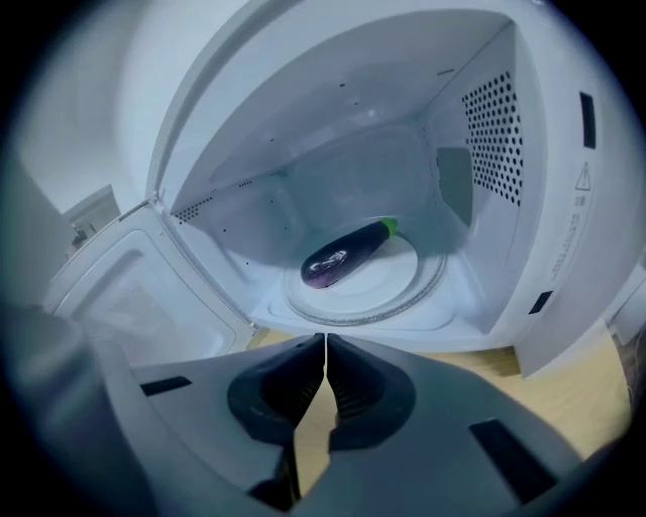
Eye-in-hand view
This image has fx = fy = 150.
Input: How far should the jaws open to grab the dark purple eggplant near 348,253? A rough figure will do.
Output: Approximately 0.04 metres
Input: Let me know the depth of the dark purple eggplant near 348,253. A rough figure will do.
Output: Approximately 0.18 metres
